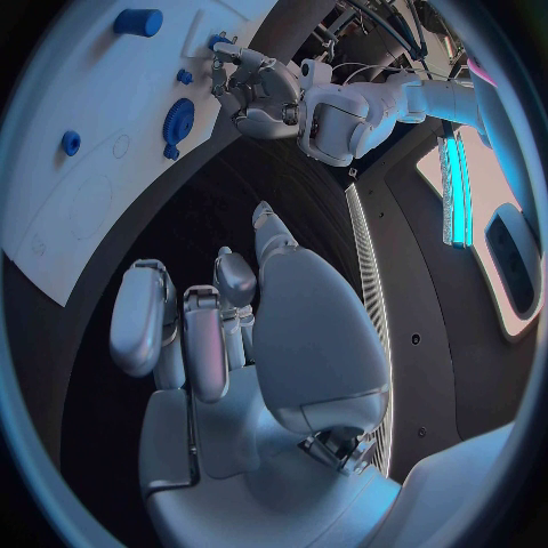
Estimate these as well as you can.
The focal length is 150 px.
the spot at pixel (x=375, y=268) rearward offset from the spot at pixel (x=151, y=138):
4.5 feet
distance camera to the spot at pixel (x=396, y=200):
5.3 feet
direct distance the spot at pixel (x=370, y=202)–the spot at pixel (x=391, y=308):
4.9 feet
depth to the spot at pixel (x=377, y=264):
5.0 feet
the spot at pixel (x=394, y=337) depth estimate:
3.5 feet
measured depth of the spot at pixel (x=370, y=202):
6.7 feet
